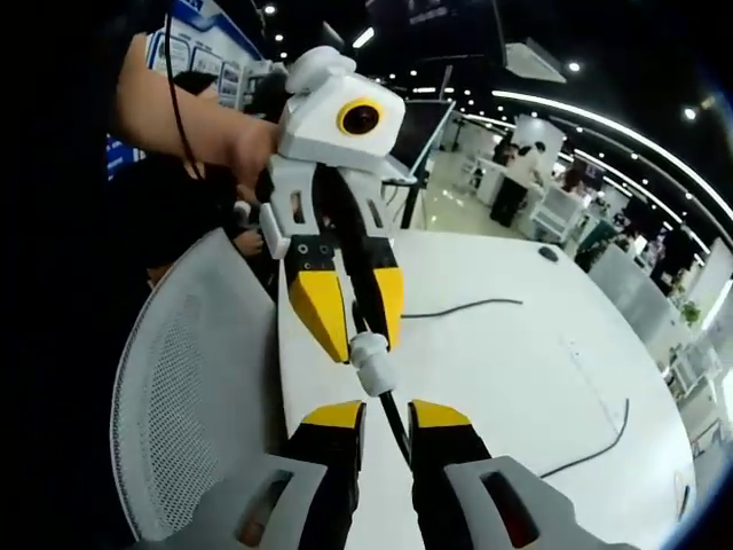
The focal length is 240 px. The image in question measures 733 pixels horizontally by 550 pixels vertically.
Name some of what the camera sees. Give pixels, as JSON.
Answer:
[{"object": "black cable", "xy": [396, 426]}]

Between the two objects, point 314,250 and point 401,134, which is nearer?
point 314,250

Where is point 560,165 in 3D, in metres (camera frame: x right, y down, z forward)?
(4.283, -2.788, 3.944)

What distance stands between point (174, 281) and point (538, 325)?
65.4 cm

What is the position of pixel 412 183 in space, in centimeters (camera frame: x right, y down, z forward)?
(9.2, -26.1, 58.6)

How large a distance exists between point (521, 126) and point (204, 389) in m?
6.511

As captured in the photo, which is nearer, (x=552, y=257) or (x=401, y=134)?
(x=401, y=134)

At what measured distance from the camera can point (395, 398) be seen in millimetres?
296

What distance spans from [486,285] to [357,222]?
18.84 inches

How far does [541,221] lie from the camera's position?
7.701ft

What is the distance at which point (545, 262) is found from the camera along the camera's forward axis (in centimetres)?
75.1

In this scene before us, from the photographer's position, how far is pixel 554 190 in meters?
2.129

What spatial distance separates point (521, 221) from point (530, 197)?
396mm

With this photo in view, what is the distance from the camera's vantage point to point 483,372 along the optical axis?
0.348m

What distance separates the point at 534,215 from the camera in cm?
240.2

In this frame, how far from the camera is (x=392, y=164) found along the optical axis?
0.664 m

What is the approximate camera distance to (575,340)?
1.468 ft

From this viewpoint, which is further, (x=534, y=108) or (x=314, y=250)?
(x=534, y=108)
